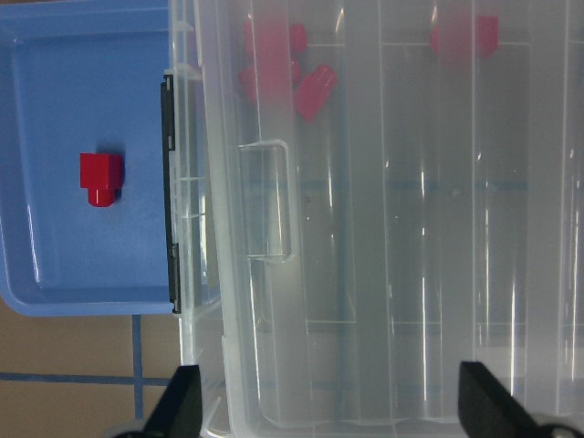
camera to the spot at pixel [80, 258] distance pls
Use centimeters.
The spot at pixel [80, 258] sits about 48.9 centimeters away.
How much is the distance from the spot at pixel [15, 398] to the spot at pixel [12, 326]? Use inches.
About 3.7 inches apart.
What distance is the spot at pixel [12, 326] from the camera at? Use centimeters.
The camera is 50.2 centimeters from the spot at pixel [12, 326].
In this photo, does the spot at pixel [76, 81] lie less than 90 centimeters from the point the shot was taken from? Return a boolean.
True
